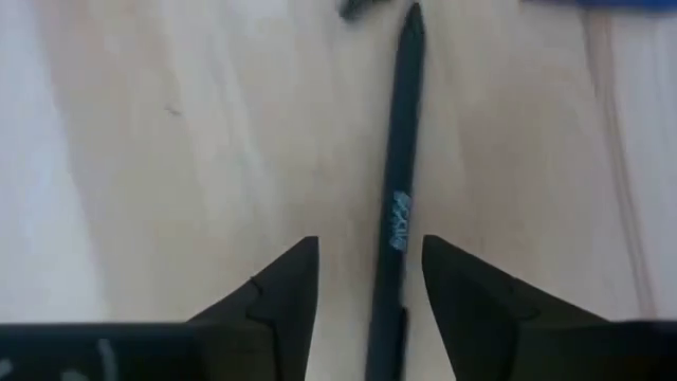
Q1. Camera distance of the black pen at (395, 221)? Measure in millimetres.
A1. around 116 mm

Q2. Give me the side offset to the black pen at (395, 221), measured from the fingertips. Measure in millimetres.
A2. right: 8 mm

